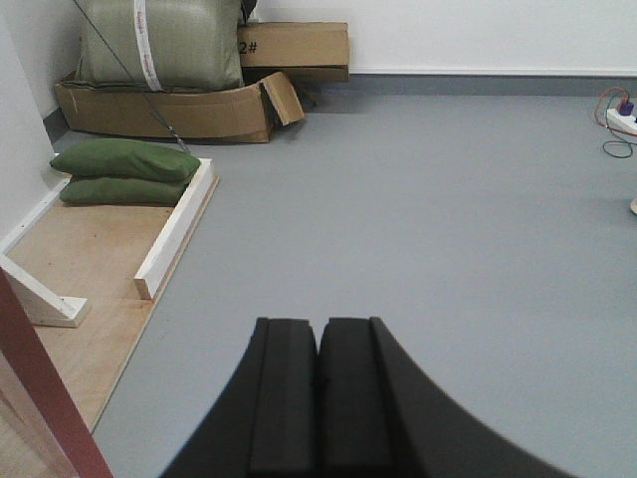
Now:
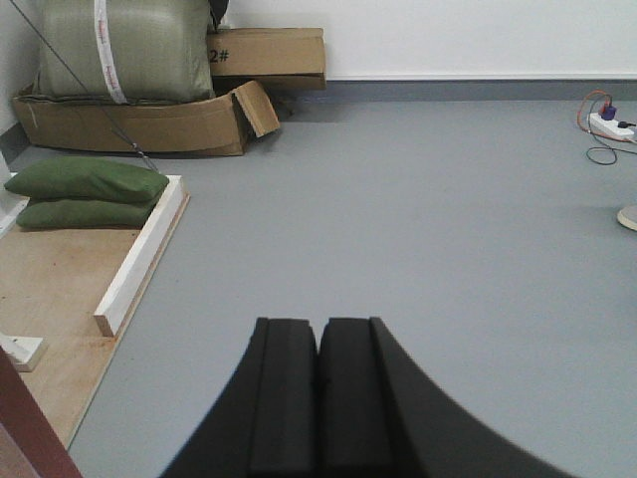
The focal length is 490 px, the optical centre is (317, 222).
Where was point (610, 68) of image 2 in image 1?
[629, 65]
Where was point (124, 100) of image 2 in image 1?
[159, 87]
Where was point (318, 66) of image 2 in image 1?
[342, 58]
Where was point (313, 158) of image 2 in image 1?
[335, 147]
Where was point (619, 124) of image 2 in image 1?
[636, 120]
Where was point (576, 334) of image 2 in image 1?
[584, 310]
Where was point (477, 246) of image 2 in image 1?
[491, 230]
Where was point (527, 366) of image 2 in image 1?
[535, 338]
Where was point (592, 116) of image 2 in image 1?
[610, 111]
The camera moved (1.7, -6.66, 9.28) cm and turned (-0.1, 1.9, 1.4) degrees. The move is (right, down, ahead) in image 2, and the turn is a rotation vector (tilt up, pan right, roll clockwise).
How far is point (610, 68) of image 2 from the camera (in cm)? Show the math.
Same point in image 1: (629, 65)
Lens distortion: small
Without the rotation = (629, 65) rotated by (0.1, -1.9, -1.4) degrees = (603, 60)
Parallax in y = 60 − 68 = -8 px, too small to triangulate
Depth by eye ≈ 232.5 cm
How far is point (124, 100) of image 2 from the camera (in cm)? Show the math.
Same point in image 1: (159, 87)
Lens distortion: small
Without the rotation = (159, 87) rotated by (0.1, -1.9, -1.4) degrees = (137, 89)
Parallax in x = 137 − 124 = 13 px
Pixels from centre = 137 − 317 = -180 px
Depth = (focal length × move right − pixels from centre × move ahead) / parallax = (490 × 1.7 − (-180) × 9.28) / 13 = (833 − (-1670.4)) / 13 = 2503.4 / 13 = 192.6 cm
